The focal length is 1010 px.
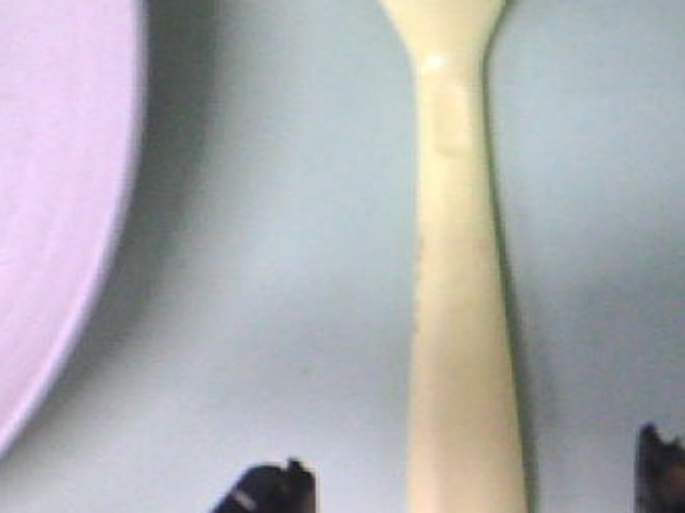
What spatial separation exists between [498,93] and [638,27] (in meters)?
0.027

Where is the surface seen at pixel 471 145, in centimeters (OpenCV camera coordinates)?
(2.3, -2.0, 18.1)

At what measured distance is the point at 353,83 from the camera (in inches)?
7.38

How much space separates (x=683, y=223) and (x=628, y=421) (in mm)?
37

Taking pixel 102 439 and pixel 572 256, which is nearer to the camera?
pixel 572 256

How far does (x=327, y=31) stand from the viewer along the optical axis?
0.188 meters

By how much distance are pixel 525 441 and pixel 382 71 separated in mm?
73

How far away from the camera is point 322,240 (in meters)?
0.191

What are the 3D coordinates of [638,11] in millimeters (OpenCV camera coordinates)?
(52, -43, 175)

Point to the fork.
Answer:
(457, 198)

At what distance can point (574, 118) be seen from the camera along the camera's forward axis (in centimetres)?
17.9

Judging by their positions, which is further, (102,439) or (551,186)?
(102,439)

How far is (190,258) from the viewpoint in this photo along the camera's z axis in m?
0.196

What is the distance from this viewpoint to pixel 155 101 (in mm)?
196

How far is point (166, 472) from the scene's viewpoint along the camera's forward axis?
0.200 meters

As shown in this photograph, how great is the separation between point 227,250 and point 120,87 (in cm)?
3.6

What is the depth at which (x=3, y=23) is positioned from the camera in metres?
0.201
